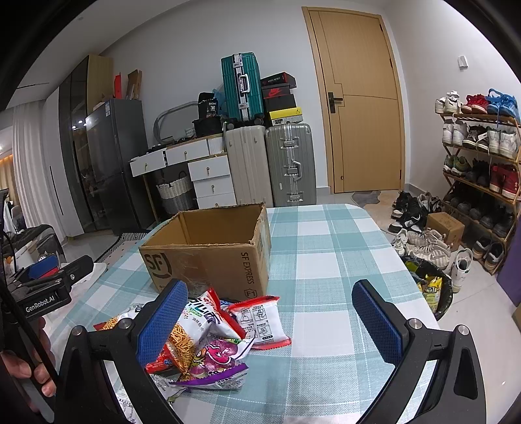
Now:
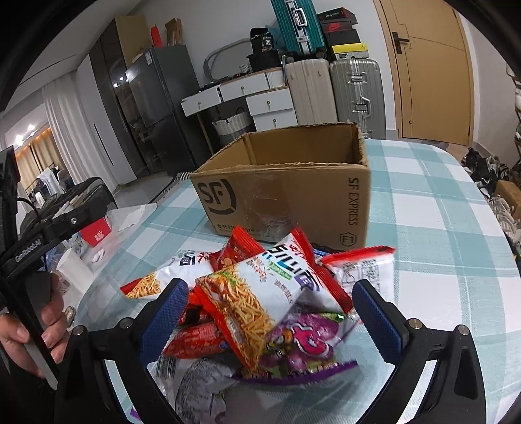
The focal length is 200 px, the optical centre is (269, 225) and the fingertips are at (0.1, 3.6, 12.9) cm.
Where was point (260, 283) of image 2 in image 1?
[184, 319]
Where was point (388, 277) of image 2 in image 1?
[274, 316]
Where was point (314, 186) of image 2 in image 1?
[219, 259]
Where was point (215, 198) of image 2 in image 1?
[157, 266]
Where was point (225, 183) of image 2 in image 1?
[163, 255]
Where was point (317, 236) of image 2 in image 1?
[230, 293]
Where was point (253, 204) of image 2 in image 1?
[183, 271]
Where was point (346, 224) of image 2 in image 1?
[247, 283]
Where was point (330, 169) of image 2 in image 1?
[228, 248]
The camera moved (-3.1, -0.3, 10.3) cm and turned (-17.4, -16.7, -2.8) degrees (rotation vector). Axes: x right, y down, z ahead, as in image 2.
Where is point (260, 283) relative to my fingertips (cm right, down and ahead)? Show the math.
Same point in image 1: (184, 319)
Lens distortion: too large to triangulate
Depth by eye ≈ 14.9 cm
Right of the camera = (x - centre x) * depth / focal length = (260 - 269) * 14.9 / 200 = -0.7 cm
Down from the camera = (y - centre y) * depth / focal length = (283 - 225) * 14.9 / 200 = 4.3 cm
From the fingertips = (right, down, depth) - fingertips = (-0.7, 4.3, 14.9) - (0.1, 3.6, 12.9) = (-0.8, 0.7, 2.0) cm
Is that point where the fingertips would close? no
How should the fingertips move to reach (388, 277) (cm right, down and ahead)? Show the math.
Same point in image 1: (274, 316)
Lens distortion: too large to triangulate
Depth by eye ≈ 16.7 cm
Right of the camera ≈ 11.6 cm
Down from the camera ≈ 5.1 cm
From the fingertips = (right, down, depth) - fingertips = (11.6, 5.1, 16.7) - (0.1, 3.6, 12.9) = (11.5, 1.5, 3.8) cm
Is that point where the fingertips would close? no
